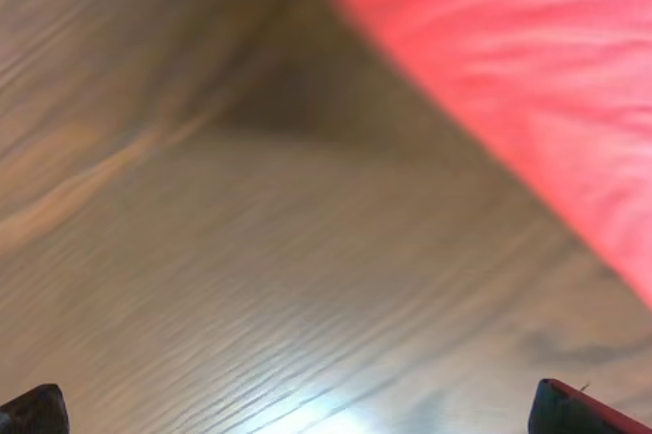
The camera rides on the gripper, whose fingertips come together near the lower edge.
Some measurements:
**Question:** From the wrist cam's point of view, where is the red garment at (600,82) relative to the gripper's aim, horizontally and vertically? No need to be exact.
**Answer:** 0.15 metres to the right, 0.05 metres up.

**Question:** If the gripper moves 0.1 metres in the direction it points, is it still short of the red garment at (600,82), or not? Yes or no?
**Answer:** Yes.

